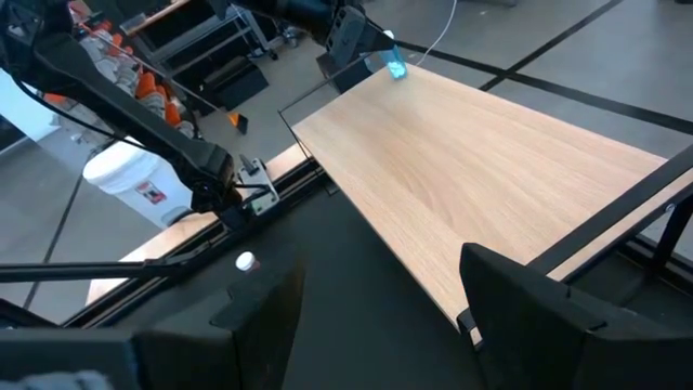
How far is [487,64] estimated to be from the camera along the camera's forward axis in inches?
90.43

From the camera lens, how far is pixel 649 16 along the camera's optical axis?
200.9cm

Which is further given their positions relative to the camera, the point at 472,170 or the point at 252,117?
the point at 252,117

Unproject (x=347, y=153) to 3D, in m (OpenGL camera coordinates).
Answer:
(-0.001, 0.052, -0.417)

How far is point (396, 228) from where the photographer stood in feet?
1.006

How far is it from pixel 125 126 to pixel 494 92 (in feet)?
6.723

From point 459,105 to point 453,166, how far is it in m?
0.100

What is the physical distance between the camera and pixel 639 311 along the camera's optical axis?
1.040 feet

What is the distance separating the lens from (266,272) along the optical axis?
0.269 feet

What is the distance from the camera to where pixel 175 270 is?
1.967ft

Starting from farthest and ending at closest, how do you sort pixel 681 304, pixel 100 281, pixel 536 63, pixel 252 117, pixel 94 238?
pixel 252 117 > pixel 94 238 > pixel 536 63 > pixel 100 281 > pixel 681 304

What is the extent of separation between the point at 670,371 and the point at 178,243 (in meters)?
0.737

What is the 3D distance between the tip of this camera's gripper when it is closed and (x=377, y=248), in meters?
0.386

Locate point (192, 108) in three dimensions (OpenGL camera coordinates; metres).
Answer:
(-1.629, 0.920, -3.628)

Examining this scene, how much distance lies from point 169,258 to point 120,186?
1.849 meters

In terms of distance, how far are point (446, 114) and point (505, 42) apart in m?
2.436

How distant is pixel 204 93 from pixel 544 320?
13.058 ft

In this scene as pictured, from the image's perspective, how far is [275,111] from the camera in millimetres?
3123

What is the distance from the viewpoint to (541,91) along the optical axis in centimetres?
193.1

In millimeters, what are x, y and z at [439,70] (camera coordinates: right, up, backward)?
(650, 898, -2481)

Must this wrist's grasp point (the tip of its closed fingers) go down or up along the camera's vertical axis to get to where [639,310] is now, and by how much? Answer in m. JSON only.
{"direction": "down", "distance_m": 0.086}

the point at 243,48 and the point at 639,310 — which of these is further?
the point at 243,48

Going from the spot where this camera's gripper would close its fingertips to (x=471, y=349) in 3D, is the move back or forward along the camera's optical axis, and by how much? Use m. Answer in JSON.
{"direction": "forward", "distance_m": 0.112}

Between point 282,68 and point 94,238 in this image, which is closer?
point 94,238

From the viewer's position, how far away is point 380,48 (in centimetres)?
44.9

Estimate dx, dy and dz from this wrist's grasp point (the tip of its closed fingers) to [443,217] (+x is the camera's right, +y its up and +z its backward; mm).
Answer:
(70, 1, -186)

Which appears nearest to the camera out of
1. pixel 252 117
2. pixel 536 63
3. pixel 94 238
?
pixel 536 63
